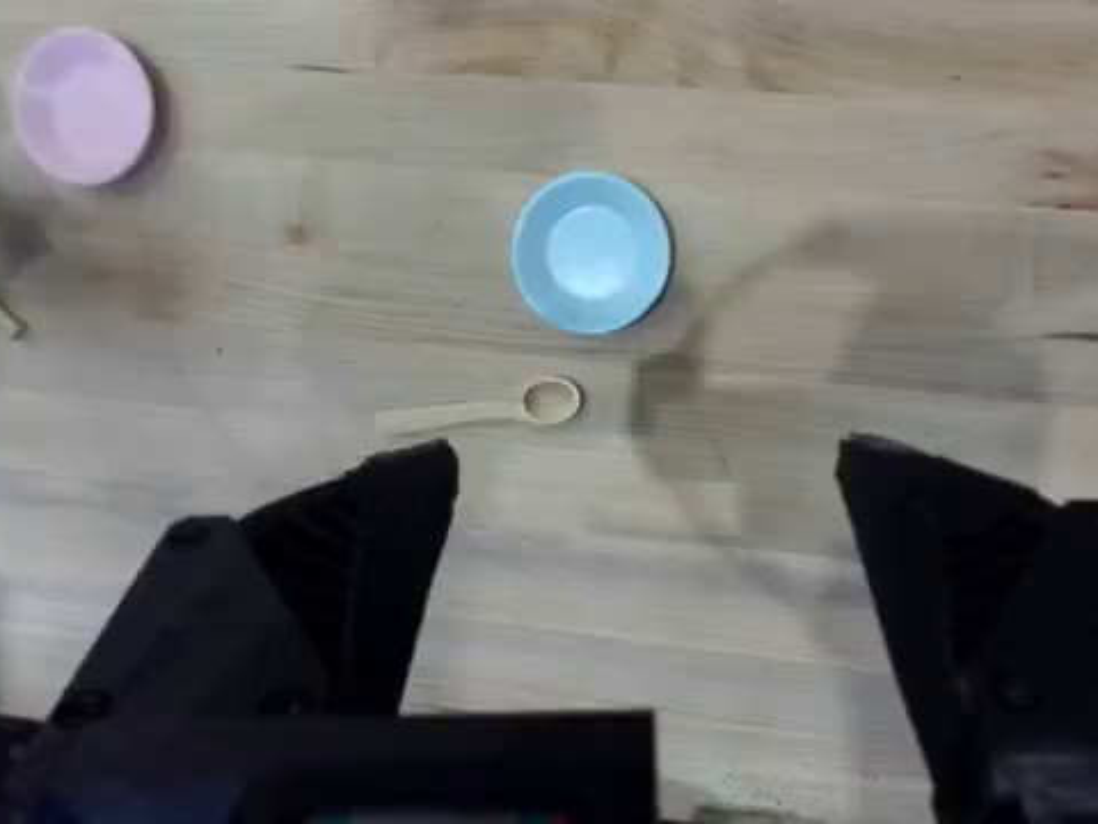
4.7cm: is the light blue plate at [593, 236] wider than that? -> yes
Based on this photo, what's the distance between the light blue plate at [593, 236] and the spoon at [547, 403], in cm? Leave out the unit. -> 8.8
